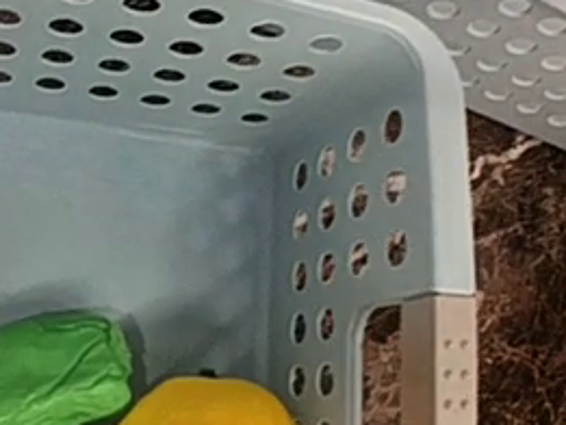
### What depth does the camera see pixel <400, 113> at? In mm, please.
173 mm.

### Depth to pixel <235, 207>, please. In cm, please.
22.6 cm.

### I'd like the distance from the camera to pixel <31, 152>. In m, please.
0.206 m.

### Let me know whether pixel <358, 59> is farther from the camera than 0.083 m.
Yes.

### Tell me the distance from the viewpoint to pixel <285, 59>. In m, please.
0.178 m.

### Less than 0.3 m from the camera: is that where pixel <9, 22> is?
Yes.

